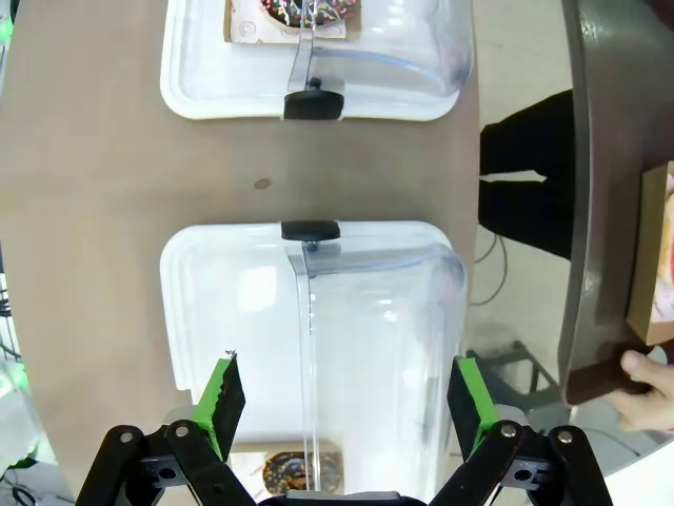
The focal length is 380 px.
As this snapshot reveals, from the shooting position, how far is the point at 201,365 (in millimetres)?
404

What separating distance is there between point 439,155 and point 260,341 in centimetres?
28.2

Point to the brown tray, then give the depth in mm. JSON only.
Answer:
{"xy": [600, 190], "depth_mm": 224}

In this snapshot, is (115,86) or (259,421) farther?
(259,421)

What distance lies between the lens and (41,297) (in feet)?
1.22

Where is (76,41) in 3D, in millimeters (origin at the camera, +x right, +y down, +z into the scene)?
(-307, -258, 318)

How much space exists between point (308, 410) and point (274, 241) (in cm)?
20.9

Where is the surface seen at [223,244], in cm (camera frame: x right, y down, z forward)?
(-11.2, -1.8, 36.4)

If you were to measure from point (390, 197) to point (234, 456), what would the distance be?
368mm

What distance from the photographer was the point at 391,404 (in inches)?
17.53

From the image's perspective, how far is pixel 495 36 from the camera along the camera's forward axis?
1194mm

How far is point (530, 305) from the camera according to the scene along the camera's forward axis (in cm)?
142.1

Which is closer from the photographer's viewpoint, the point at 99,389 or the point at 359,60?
the point at 359,60

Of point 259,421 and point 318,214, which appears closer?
point 318,214

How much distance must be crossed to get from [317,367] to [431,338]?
136 millimetres

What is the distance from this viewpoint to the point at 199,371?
402 mm

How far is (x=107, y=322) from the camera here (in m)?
0.39

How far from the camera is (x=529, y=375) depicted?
4.848 ft
